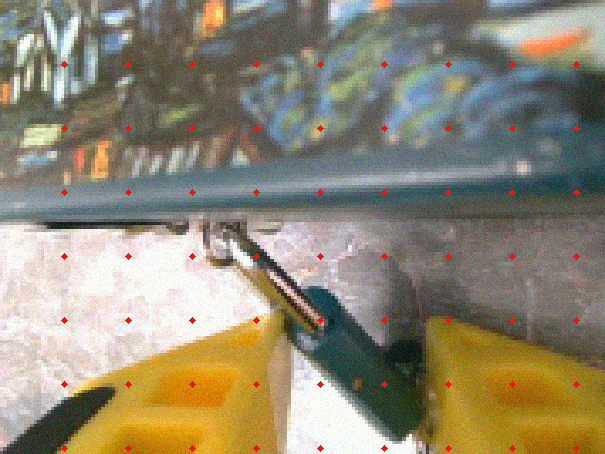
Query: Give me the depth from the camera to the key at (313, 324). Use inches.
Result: about 3.3in
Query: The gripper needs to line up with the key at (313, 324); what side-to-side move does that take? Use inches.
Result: left 0.3in
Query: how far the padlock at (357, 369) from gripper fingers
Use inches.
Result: about 0.4in
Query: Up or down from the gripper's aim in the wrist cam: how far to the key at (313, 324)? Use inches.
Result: up 0.4in
